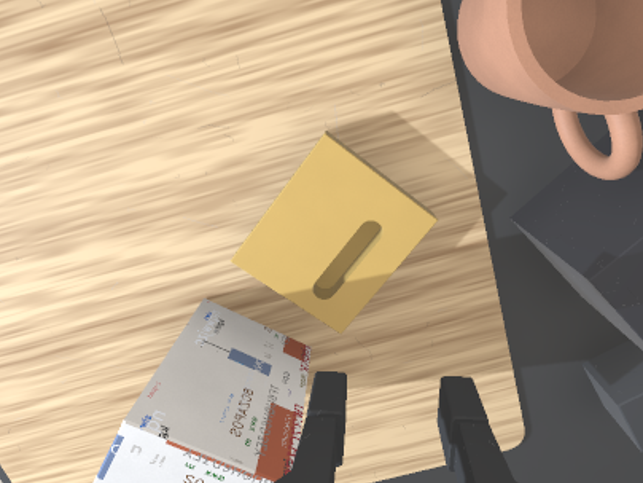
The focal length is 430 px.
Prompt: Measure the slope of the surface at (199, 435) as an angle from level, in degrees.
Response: 90

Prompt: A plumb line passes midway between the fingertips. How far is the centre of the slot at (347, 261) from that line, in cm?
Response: 1.5

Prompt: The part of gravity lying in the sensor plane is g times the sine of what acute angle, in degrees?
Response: 20

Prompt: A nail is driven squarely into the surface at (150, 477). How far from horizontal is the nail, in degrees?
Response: 90

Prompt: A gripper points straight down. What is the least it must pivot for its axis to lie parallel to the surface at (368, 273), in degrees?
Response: 90

